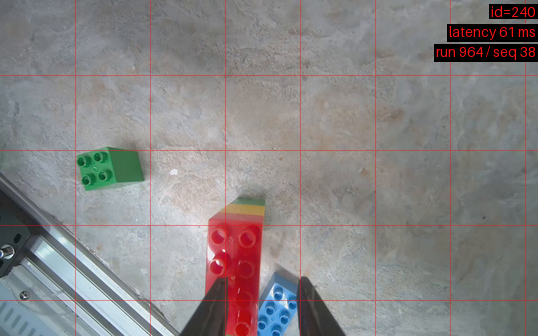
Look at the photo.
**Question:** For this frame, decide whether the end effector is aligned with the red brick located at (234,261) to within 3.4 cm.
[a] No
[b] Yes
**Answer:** [b] Yes

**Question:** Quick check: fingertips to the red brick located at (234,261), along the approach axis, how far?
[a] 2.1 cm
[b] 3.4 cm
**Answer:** [a] 2.1 cm

